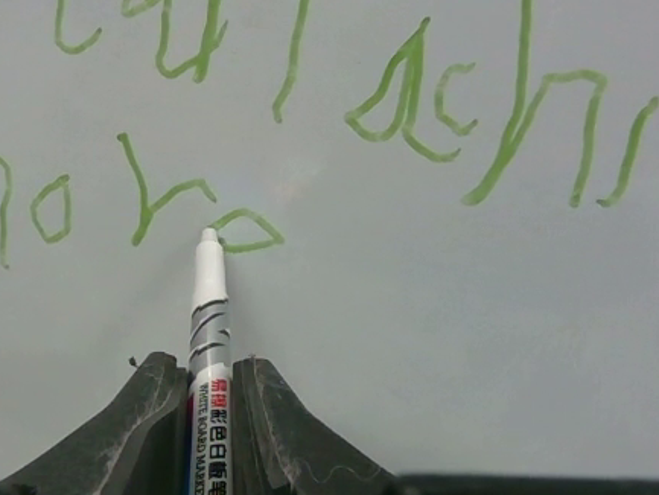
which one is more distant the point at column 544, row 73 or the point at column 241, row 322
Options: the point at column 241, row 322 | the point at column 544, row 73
the point at column 241, row 322
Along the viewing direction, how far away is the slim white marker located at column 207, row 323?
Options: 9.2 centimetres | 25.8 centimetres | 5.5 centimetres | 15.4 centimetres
15.4 centimetres
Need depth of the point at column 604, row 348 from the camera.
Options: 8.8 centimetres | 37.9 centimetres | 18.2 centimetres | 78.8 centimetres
18.2 centimetres
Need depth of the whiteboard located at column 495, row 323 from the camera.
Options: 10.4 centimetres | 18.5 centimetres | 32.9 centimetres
18.5 centimetres
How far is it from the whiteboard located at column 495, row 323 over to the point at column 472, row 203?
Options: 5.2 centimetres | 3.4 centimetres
3.4 centimetres
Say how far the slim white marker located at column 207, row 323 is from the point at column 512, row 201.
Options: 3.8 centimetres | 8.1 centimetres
8.1 centimetres
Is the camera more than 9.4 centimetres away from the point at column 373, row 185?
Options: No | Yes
Yes
